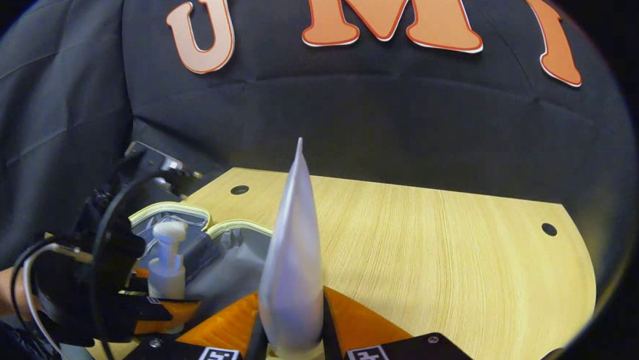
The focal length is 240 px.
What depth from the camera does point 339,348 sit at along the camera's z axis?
7.2cm

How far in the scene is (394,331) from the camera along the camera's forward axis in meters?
0.082

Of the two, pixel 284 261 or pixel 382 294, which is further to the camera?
pixel 382 294

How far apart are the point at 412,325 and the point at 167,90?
919 millimetres

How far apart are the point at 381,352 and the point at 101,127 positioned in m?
0.893

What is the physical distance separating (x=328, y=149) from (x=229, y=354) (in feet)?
1.805

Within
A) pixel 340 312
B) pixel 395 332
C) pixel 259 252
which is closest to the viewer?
pixel 395 332

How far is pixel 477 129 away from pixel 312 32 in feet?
1.337

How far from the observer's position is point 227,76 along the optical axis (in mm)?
518

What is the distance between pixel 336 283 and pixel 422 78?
1.460ft

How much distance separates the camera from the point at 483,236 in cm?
38.0

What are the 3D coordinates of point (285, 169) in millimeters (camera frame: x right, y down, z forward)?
(-98, -36, 674)

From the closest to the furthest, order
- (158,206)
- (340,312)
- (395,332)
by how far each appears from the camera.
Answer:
(395,332), (340,312), (158,206)

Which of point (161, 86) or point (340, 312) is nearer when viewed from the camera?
point (340, 312)

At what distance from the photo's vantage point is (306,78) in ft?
1.549

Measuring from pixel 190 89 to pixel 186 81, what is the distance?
34 mm

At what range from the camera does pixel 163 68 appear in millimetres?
546

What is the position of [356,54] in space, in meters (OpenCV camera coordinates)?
(0.082, -0.282, 0.399)

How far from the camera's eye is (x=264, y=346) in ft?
0.261

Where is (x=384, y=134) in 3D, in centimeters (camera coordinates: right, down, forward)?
(14.6, -11.6, 50.1)

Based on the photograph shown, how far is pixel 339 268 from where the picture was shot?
14.27 inches

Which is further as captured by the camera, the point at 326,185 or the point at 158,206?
the point at 326,185

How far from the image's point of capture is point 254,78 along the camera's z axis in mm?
506
